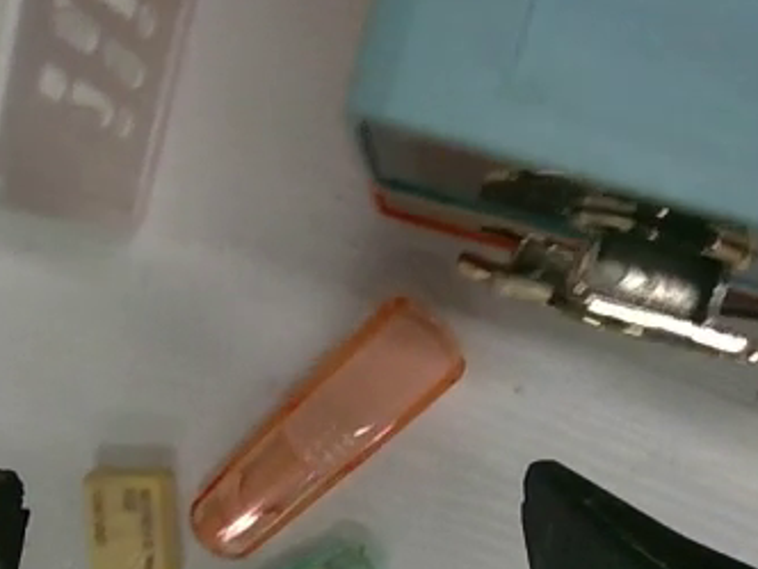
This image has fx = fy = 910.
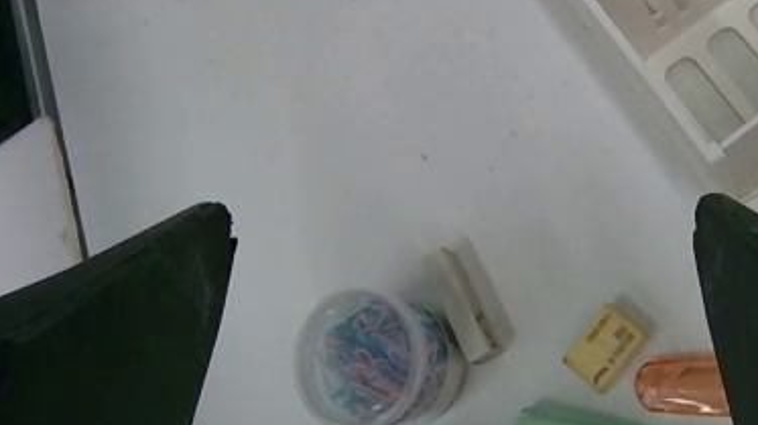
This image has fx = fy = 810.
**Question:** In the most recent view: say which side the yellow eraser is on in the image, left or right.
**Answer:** right

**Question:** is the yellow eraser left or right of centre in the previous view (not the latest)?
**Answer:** left

